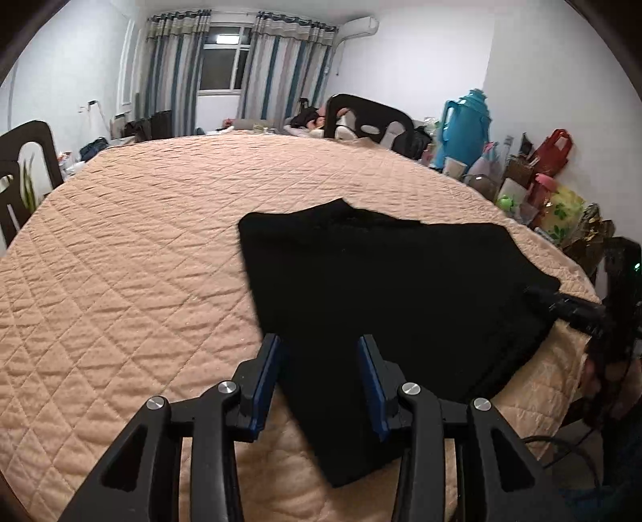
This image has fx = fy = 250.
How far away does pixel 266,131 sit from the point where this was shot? 171.0 centimetres
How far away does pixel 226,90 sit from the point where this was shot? 302.8 centimetres
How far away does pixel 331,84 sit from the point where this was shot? 338.0 centimetres
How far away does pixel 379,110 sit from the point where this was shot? 74.2 centimetres
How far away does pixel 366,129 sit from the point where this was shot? 78.0 centimetres
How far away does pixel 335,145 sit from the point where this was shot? 64.0 centimetres
